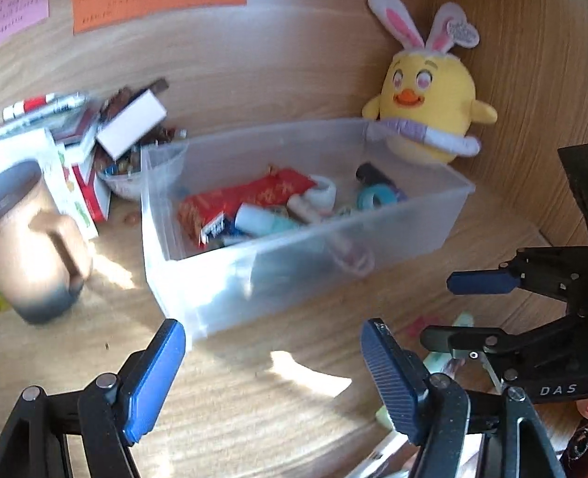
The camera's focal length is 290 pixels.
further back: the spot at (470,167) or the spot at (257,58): The spot at (470,167)
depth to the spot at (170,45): 26.0 centimetres
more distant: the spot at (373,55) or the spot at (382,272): The spot at (373,55)
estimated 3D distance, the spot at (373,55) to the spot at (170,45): 30.1 centimetres
